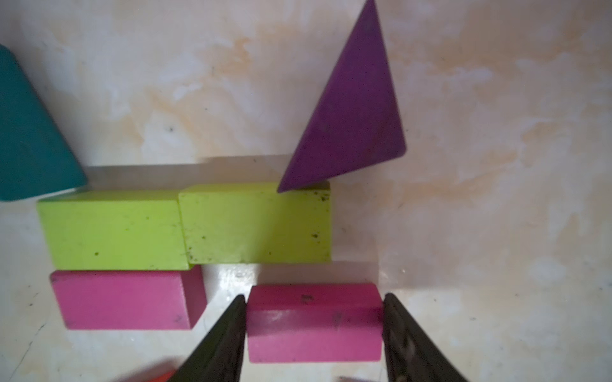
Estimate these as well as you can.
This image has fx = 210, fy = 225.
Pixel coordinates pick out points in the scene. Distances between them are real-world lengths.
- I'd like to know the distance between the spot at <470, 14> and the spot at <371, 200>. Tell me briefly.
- 0.074 m or so.
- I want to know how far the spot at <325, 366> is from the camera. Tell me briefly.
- I'd say 0.117 m.
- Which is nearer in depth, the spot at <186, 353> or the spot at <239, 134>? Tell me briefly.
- It's the spot at <239, 134>.
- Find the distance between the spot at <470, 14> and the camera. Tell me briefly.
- Around 0.079 m.
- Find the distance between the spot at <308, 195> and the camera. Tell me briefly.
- Depth: 0.081 m.
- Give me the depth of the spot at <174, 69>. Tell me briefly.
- I'd say 0.087 m.
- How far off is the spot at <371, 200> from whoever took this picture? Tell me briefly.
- The camera is 0.096 m from the spot at <371, 200>.
